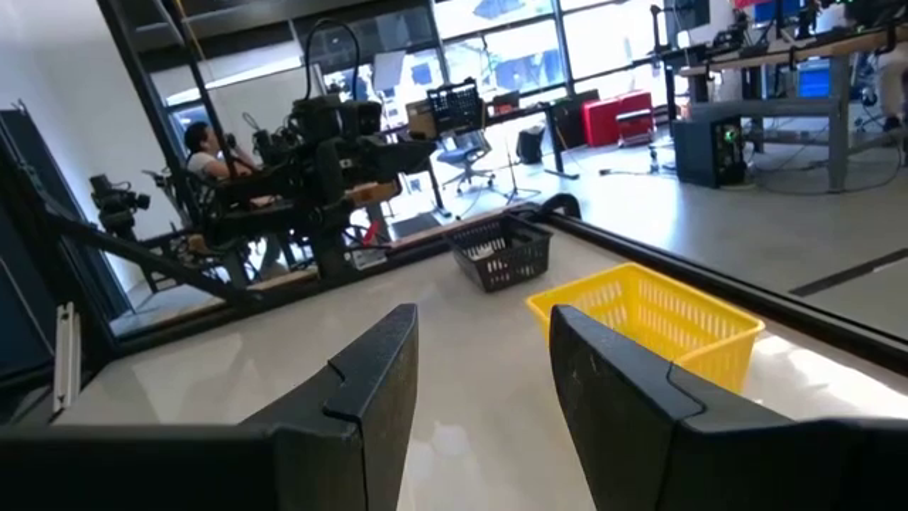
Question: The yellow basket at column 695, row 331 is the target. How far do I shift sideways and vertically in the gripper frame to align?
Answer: right: 18.2 centimeters, down: 12.9 centimeters

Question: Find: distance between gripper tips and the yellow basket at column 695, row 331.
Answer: 31.6 centimeters

